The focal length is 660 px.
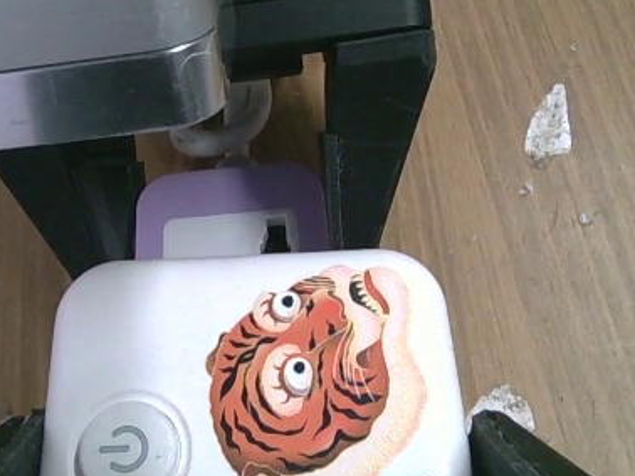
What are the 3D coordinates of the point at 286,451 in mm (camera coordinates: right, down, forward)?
(-4, 27, 83)

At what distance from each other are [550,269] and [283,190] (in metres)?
0.080

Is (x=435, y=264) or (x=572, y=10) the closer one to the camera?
(x=435, y=264)

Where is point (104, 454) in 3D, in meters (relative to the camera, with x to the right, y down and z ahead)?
(-0.027, 0.027, 0.081)

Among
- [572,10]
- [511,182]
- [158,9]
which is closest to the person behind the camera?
[158,9]

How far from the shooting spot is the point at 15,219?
20.3 cm

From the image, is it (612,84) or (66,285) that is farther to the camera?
(612,84)

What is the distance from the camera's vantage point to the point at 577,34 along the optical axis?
0.224m

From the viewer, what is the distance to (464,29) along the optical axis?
0.742 ft

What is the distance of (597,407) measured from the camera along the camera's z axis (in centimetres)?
17.6

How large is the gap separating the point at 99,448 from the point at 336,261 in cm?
4.0

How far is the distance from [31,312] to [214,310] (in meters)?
0.123

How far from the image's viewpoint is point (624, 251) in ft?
0.634

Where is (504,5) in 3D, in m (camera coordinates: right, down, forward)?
(0.064, -0.079, 0.229)

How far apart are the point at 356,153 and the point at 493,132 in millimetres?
89

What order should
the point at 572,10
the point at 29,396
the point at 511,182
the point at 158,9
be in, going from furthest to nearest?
the point at 572,10, the point at 511,182, the point at 29,396, the point at 158,9

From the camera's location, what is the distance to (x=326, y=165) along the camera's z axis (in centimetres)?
13.8

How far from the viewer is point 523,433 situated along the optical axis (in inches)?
3.38

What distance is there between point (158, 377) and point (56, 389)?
0.014 m

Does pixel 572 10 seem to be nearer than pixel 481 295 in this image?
No

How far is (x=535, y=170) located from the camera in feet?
0.669

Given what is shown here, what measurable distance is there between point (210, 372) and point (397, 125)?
0.069m

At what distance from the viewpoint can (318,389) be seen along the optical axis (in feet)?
0.283
